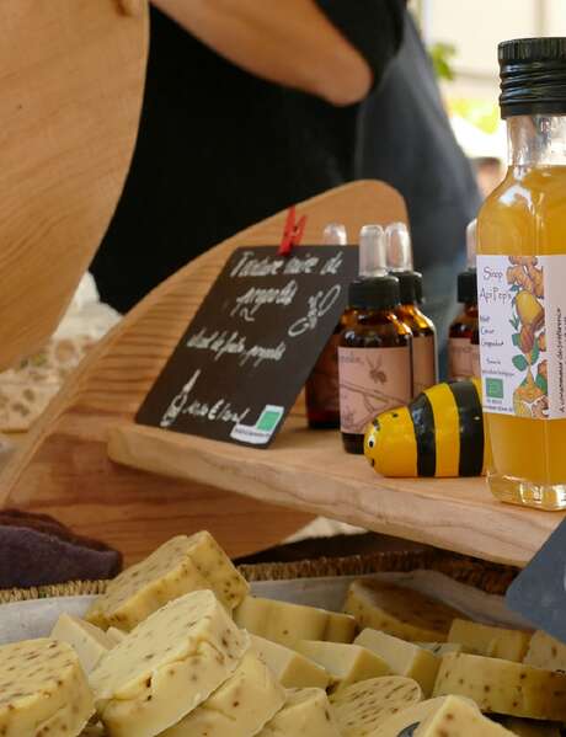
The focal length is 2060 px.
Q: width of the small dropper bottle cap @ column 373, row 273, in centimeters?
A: 2.1
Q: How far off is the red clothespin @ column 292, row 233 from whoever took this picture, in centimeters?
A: 105.2
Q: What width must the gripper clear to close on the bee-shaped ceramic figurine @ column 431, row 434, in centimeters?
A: 3.4
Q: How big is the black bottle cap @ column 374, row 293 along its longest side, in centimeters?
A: 2.2
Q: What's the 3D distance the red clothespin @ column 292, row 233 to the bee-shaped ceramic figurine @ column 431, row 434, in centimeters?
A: 26.2
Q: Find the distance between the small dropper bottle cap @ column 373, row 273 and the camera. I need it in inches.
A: 36.1
